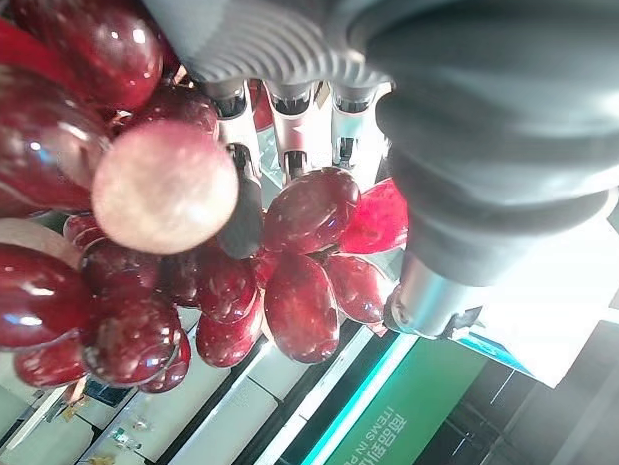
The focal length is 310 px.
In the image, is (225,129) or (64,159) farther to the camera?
(225,129)

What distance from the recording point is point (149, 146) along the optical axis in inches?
2.84

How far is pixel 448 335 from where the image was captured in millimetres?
80

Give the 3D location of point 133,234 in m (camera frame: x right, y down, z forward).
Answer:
(-0.041, 0.001, 0.075)

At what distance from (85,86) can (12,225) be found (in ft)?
0.13

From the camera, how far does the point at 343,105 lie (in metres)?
0.12

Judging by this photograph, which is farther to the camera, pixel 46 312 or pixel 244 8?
pixel 46 312

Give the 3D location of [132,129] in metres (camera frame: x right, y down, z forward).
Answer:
(-0.044, -0.025, 0.081)

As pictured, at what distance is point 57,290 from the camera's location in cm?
8.1

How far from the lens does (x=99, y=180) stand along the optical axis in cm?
7.3

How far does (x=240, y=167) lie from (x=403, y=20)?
7.1 centimetres

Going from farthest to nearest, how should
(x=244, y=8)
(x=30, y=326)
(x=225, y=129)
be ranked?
1. (x=225, y=129)
2. (x=30, y=326)
3. (x=244, y=8)

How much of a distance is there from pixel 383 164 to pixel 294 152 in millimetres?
41

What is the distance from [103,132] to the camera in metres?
0.08

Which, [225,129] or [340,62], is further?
[225,129]

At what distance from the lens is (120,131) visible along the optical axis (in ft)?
0.29

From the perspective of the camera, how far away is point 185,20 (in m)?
0.06

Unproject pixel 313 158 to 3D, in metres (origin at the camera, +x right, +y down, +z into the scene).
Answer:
(0.002, -0.032, 0.138)

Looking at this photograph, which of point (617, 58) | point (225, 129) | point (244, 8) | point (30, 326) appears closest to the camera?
point (617, 58)

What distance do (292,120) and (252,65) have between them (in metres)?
0.05

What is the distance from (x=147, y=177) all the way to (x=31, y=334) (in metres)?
0.05

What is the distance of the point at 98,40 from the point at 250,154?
5.1cm

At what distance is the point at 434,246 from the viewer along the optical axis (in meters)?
0.06
